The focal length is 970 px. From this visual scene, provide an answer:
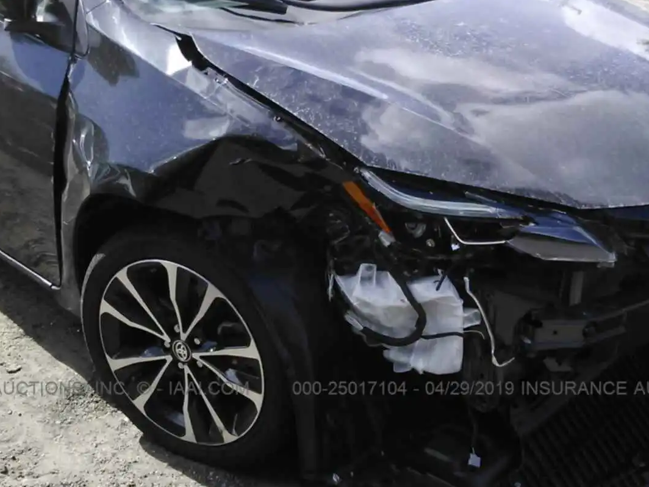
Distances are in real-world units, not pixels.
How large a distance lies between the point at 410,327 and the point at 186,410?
0.83 meters

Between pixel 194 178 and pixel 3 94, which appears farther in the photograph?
pixel 3 94

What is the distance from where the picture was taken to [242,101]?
99.3 inches

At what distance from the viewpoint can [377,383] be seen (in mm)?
2624

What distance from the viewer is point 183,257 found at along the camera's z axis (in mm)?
2674

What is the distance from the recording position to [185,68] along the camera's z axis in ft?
8.63

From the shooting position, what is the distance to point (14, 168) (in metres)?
3.13

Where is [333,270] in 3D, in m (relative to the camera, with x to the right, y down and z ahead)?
(0.02, 0.07, 2.51)

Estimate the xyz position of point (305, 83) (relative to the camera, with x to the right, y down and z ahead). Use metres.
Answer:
(-0.05, -0.42, 2.53)

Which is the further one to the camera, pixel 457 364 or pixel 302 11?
pixel 302 11

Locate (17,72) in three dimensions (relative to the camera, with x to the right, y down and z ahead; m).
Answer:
(-0.98, -0.55, 3.02)

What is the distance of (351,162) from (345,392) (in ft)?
2.07

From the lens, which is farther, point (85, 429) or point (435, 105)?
point (85, 429)

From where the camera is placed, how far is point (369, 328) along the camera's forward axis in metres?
2.46

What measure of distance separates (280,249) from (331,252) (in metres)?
0.15

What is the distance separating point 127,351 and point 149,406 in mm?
182

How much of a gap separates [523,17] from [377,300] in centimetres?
123

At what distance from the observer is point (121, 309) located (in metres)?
2.93

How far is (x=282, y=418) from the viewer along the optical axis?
8.78ft

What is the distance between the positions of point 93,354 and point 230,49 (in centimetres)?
111

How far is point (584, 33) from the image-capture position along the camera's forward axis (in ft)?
10.2
